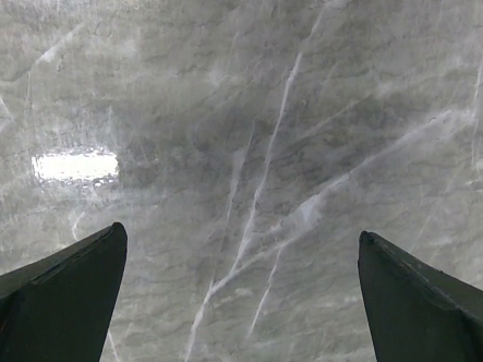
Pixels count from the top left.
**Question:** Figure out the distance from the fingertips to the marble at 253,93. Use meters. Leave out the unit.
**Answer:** 0.069

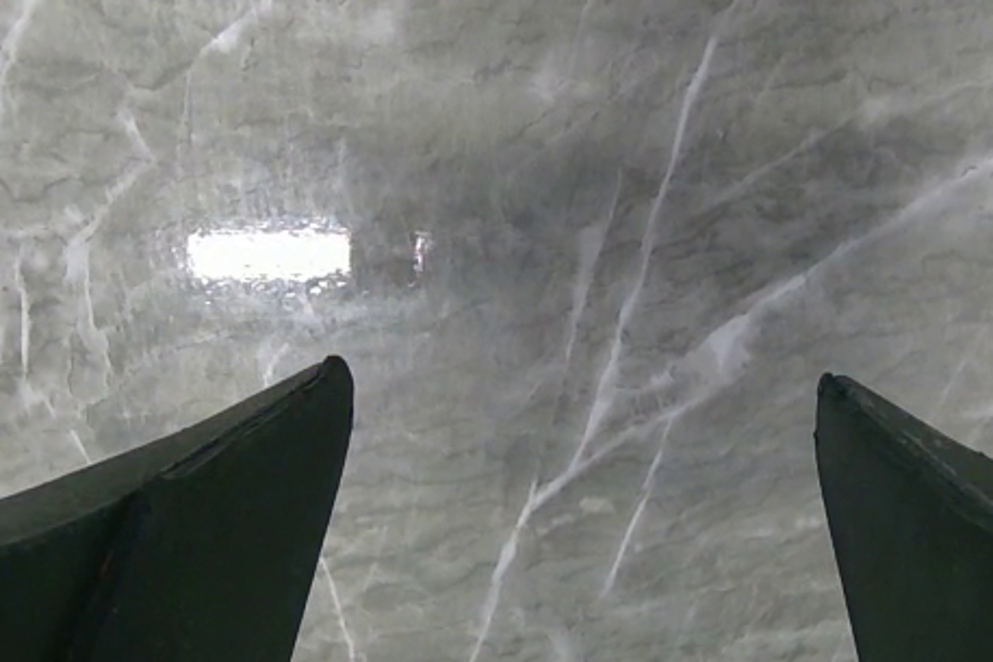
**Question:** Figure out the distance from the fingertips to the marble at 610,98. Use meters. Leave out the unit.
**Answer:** 0.071

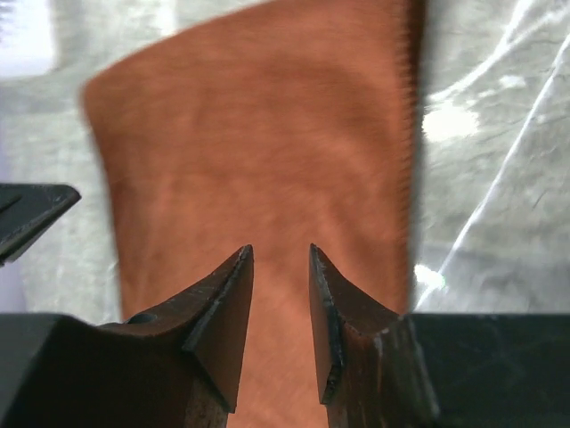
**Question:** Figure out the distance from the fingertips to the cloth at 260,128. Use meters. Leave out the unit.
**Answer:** 0.100

